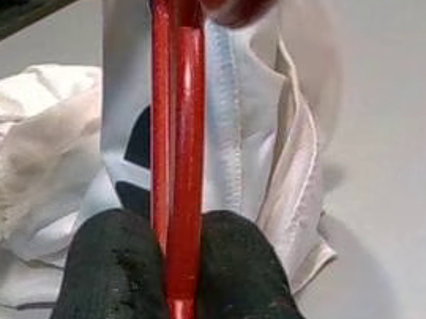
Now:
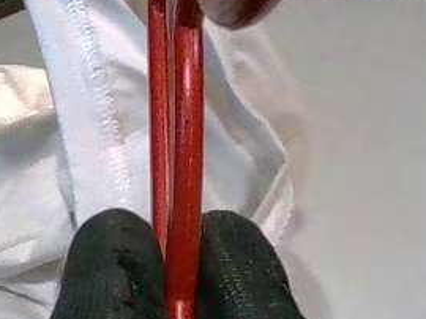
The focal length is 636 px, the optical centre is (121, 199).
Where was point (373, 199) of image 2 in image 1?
[407, 153]
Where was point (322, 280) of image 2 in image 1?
[361, 232]
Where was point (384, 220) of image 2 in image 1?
[420, 171]
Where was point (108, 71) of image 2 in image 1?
moved
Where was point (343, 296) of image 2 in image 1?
[382, 245]
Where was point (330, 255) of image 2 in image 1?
[367, 208]
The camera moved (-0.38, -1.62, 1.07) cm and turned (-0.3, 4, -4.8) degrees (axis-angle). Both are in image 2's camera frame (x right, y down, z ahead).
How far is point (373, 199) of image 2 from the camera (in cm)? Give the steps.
In image 1: (407, 153)
Lens distortion: small
Without the rotation = (407, 153) rotated by (0.3, -4, 4.8) degrees = (358, 173)
Shift in y = 173 − 199 = -26 px
Pixels from centre = 173 − 199 = -26 px
Depth = (focal length × move down − pixels from centre × move ahead) ÷ shift = (636 × (-1.62) − (-26) × 1.07) ÷ (-26) = (-1030.32 − (-27.82)) ÷ (-26) = -1002.5 ÷ (-26) = 38.6 cm
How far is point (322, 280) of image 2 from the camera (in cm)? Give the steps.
In image 1: (361, 232)
Lens distortion: small
Without the rotation = (361, 232) rotated by (0.3, -4, 4.8) degrees = (308, 246)
Shift in y = 246 − 280 = -34 px
Pixels from centre = 246 − 199 = 47 px
Depth = (focal length × move down − pixels from centre × move ahead) ÷ shift = (636 × (-1.62) − 47 × 1.07) ÷ (-34) = (-1030.32 − 50.29) ÷ (-34) = -1080.61 ÷ (-34) = 31.8 cm
